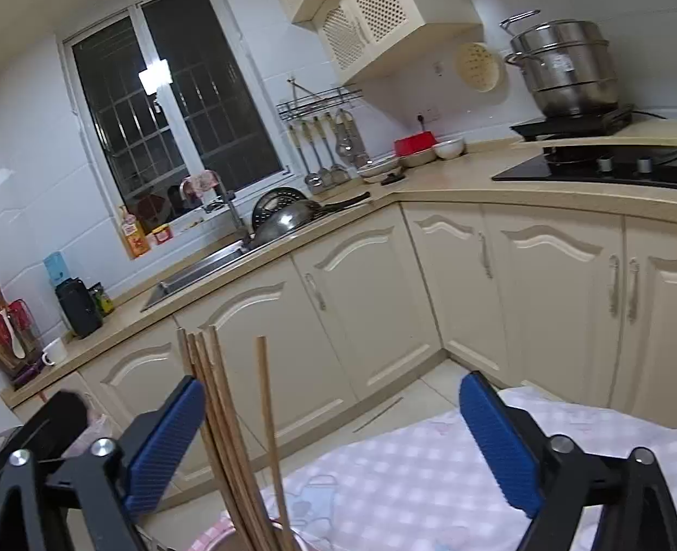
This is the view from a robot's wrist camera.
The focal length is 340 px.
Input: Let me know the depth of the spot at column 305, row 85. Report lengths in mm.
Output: Maybe 1516 millimetres.
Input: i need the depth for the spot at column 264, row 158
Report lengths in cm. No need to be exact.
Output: Close to 161 centimetres.
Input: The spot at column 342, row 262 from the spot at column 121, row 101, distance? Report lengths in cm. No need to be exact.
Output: It comes to 140 centimetres.
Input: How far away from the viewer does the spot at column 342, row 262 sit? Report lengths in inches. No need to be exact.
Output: The depth is 45 inches.
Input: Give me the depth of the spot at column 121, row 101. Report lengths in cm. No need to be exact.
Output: It's roughly 127 centimetres from the lens.
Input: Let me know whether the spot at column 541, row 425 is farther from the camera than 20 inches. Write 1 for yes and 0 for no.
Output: 0
